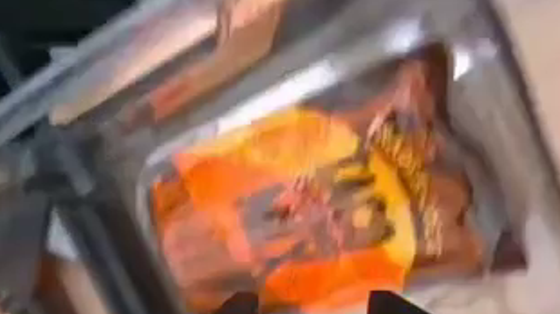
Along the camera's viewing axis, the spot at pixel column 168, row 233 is 224 millimetres out.
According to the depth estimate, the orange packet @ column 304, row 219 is 203 millimetres from the camera.
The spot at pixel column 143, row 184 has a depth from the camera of 227 millimetres.
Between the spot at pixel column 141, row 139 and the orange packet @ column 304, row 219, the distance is 72 millimetres.
